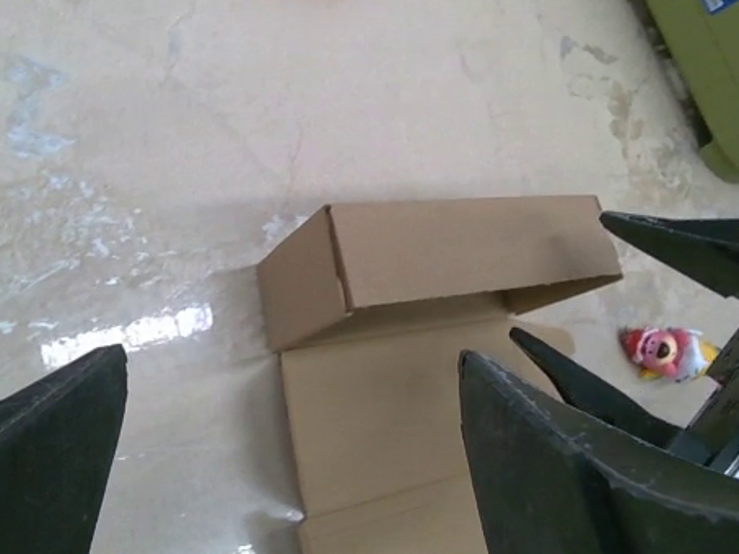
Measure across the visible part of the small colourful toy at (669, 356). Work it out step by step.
Physical size ≈ 3.7 cm
Edge pixels: (669, 328), (669, 378)
Size in the image = 378 - 328 = 50 px
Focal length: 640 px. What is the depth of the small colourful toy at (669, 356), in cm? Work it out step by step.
Distance = focal length × physical size / size in the image = 640 × 3.7 / 50 = 47.4 cm
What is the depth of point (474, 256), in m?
0.31
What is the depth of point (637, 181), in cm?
53.4
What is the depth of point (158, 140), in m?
0.35
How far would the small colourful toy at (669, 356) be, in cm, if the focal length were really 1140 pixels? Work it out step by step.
Distance = focal length × physical size / size in the image = 1140 × 3.7 / 50 = 84.4 cm
